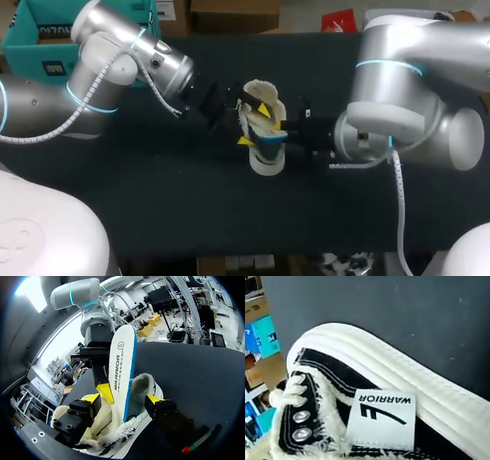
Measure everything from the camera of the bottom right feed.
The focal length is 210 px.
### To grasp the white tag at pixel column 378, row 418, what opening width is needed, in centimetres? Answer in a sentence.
The span of the white tag at pixel column 378, row 418 from edge to edge is 3.5 cm.

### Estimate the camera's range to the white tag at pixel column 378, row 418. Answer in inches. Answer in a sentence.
In camera coordinates, the white tag at pixel column 378, row 418 has a depth of 4.3 in.

